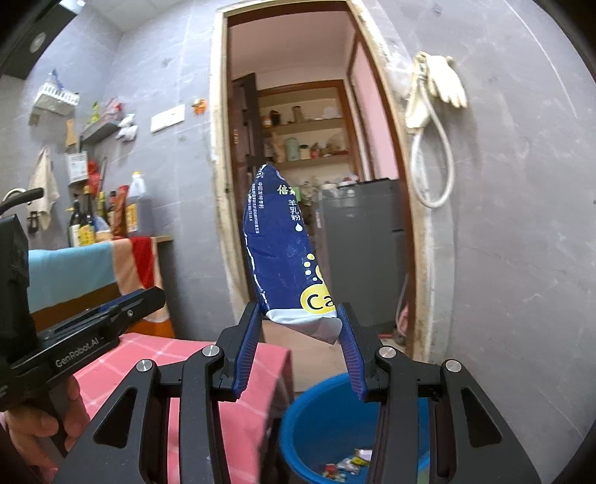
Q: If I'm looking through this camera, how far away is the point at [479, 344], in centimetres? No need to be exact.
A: 53 centimetres
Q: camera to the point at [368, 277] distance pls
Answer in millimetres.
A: 1137 millimetres
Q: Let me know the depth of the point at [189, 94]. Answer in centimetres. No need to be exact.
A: 72 centimetres
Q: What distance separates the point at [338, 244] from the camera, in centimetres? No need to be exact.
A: 112 centimetres
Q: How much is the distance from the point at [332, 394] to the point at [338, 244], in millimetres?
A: 817 millimetres
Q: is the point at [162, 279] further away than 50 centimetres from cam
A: yep
